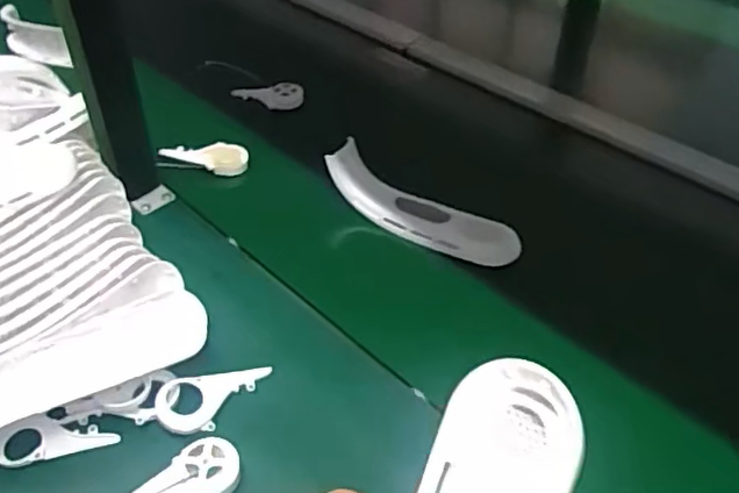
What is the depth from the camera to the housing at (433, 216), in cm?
65.8
